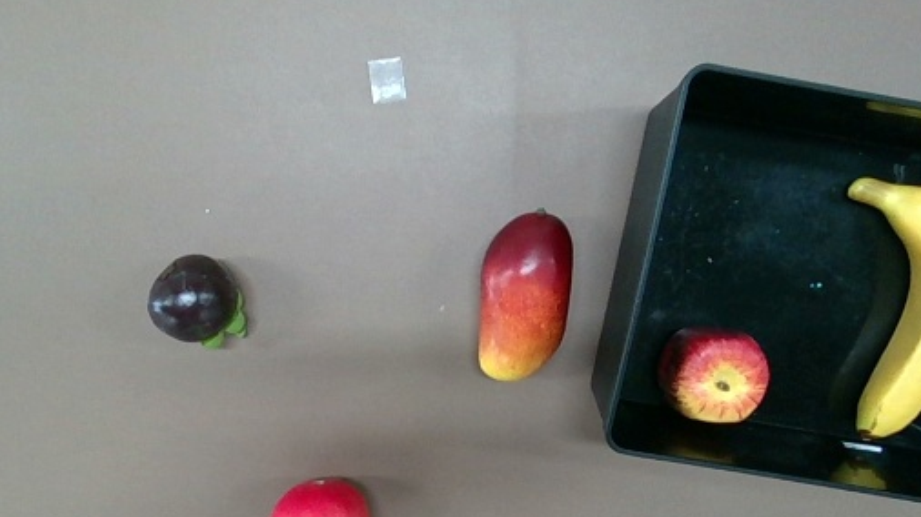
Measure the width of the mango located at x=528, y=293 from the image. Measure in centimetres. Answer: Approx. 6.0 cm.
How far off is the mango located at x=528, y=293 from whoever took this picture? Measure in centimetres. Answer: Approx. 47.4 cm.
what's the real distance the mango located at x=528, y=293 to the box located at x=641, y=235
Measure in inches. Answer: Approx. 3.2 in.
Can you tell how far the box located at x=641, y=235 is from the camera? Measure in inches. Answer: Approx. 17.6 in.
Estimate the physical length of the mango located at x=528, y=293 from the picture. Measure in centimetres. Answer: Approx. 11.5 cm.
